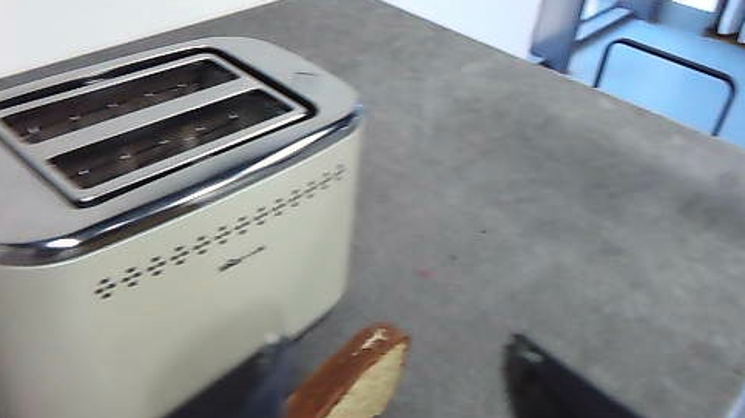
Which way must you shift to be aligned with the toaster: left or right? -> left
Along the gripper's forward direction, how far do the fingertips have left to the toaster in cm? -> 19.4
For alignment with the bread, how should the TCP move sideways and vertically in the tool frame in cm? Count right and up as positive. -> (-2.6, -12.4)
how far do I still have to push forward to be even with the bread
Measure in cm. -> 15.8
